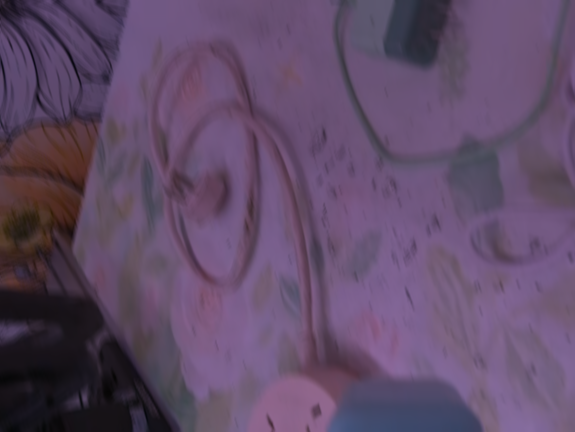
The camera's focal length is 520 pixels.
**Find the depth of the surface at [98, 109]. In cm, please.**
68.8 centimeters

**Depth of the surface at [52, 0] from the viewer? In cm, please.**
62.4 centimeters

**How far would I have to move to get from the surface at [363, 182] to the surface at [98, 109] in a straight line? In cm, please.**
48.1 centimeters

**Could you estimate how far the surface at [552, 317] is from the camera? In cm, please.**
20.1 centimeters

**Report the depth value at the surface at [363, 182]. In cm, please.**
29.8 centimeters

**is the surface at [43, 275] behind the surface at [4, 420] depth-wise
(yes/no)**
Yes

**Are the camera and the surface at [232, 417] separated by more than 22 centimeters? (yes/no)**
Yes

